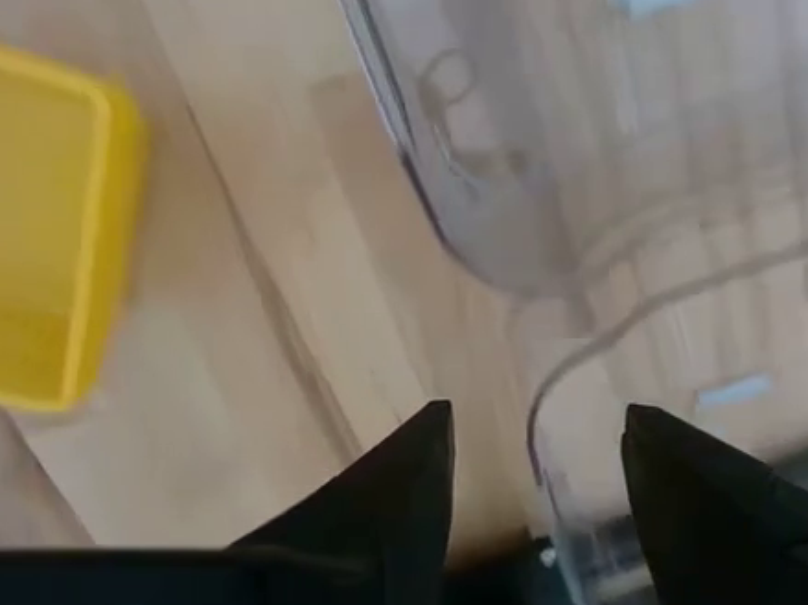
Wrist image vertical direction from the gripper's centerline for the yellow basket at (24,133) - Up.
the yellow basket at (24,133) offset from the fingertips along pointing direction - 0.15 m.
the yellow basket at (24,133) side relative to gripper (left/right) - Left.
